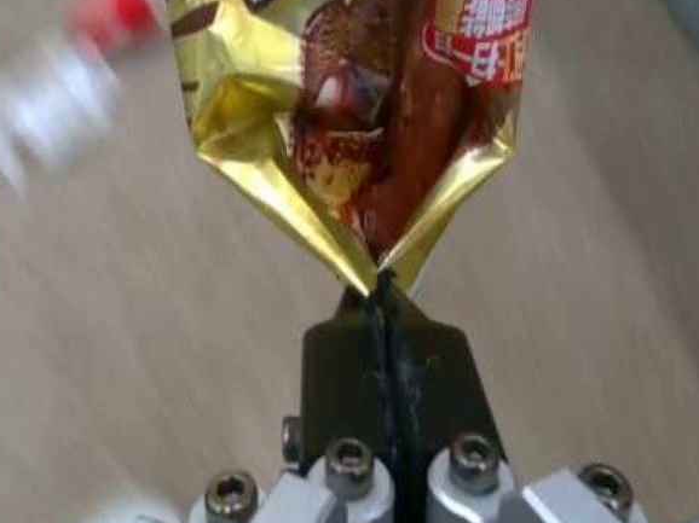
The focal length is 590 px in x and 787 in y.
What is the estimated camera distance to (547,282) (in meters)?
0.415

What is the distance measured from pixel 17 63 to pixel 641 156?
0.573m

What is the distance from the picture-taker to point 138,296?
408mm

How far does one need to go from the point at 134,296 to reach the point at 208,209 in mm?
80

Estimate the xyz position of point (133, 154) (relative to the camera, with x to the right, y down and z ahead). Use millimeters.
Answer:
(-182, -68, 491)

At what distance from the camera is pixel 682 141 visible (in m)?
0.494

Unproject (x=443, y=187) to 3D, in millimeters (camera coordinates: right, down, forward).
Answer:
(21, -12, 132)

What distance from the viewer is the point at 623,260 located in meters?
0.426

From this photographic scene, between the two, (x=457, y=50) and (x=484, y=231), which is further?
(x=484, y=231)

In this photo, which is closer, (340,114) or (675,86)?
(340,114)

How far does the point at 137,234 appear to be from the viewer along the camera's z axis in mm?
442

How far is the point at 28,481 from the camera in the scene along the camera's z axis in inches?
13.12

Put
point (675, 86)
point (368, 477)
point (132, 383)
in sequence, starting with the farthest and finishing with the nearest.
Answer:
point (675, 86) > point (132, 383) > point (368, 477)

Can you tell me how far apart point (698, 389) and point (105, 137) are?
46.9 centimetres

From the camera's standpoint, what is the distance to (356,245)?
0.134 metres

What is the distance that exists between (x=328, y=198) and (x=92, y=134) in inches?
17.06

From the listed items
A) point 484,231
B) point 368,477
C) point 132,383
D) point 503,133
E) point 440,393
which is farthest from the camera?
point 484,231

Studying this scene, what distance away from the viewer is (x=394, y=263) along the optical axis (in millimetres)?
136

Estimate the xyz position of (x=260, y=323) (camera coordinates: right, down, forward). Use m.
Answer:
(-0.061, 0.032, 0.396)

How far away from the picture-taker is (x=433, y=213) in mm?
133

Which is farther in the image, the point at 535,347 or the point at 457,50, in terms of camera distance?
the point at 535,347

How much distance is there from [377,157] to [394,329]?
29 millimetres

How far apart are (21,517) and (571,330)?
1.152 feet
